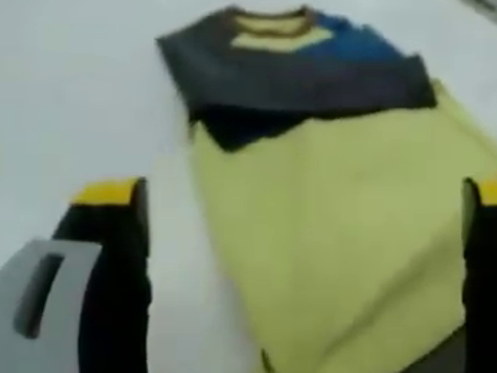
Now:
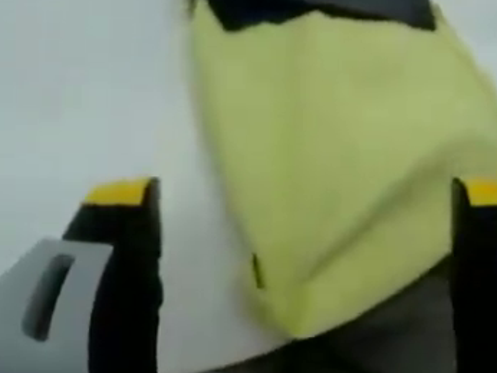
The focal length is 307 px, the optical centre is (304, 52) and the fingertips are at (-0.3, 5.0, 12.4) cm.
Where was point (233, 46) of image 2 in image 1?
[233, 167]
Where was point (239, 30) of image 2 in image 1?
[237, 150]
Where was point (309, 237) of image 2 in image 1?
[315, 331]
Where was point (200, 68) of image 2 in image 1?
[203, 191]
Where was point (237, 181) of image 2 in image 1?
[244, 290]
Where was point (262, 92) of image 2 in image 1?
[263, 208]
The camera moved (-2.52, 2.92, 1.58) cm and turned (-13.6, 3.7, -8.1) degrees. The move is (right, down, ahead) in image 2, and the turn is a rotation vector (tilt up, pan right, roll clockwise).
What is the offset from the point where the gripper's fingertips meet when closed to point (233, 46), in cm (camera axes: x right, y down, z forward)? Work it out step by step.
Match in image 1: (233, 167)
Lens distortion: too large to triangulate
Depth: about 20.2 cm
Right of the camera = (x - centre x) * depth / focal length = (233 - 304) * 20.2 / 307 = -4.7 cm
Down from the camera = (y - centre y) * depth / focal length = (46 - 52) * 20.2 / 307 = -0.4 cm
Offset = (right, down, depth) - fingertips = (-4.7, -0.4, 20.2) - (-0.3, 5.0, 12.4) = (-4.4, -5.4, 7.8) cm
Between the fingers? no
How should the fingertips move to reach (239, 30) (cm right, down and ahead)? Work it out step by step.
Match in image 1: (237, 150)
Lens distortion: too large to triangulate
Depth: about 21.8 cm
Right of the camera = (x - centre x) * depth / focal length = (239 - 304) * 21.8 / 307 = -4.6 cm
Down from the camera = (y - centre y) * depth / focal length = (30 - 52) * 21.8 / 307 = -1.6 cm
Offset = (right, down, depth) - fingertips = (-4.6, -1.6, 21.8) - (-0.3, 5.0, 12.4) = (-4.3, -6.6, 9.4) cm
Between the fingers? no
